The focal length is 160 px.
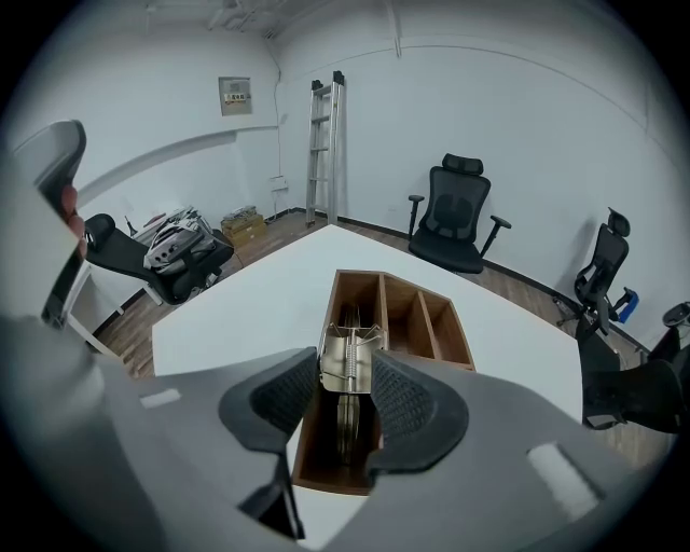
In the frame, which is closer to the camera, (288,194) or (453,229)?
(453,229)

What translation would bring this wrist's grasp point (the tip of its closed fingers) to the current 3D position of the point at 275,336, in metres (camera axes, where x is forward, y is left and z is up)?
(0.508, 0.256, -0.194)

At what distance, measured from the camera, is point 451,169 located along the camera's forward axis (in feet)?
8.243

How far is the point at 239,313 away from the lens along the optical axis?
2.313 feet

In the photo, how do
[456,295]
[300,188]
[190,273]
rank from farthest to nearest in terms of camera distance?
[300,188] → [190,273] → [456,295]

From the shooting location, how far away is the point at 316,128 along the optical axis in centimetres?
375.8

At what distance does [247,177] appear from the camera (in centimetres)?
466.8

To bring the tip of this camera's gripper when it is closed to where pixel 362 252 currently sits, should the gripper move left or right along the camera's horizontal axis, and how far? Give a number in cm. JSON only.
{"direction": "right", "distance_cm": 14.7}

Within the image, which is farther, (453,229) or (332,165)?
(332,165)

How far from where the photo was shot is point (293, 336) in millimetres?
613

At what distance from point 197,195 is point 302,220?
355.5cm

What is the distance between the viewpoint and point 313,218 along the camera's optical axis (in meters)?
5.410

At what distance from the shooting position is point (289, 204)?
6502 mm

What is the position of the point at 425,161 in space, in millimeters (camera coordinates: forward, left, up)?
(3069, -1932, 2619)

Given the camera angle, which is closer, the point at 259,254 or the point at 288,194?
the point at 259,254

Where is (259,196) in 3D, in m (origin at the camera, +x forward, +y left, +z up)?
(5.335, 2.983, 2.897)

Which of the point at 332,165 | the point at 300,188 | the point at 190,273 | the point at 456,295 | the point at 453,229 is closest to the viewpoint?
the point at 456,295

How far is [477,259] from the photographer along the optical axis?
2149 millimetres

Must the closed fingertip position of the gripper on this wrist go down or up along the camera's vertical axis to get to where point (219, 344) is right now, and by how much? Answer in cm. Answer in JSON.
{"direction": "down", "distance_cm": 23.8}

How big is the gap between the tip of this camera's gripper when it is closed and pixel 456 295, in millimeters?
830

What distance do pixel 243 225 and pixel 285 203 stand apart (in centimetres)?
239.9

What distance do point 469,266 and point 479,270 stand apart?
17.4 cm

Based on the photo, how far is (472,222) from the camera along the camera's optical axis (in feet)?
8.245

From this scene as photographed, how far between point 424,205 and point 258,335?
14.296 feet

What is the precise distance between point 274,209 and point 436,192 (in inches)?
224.00

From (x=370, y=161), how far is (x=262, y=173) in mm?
3840

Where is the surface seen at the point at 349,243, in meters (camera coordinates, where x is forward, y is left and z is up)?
(1.126, -0.063, 0.227)
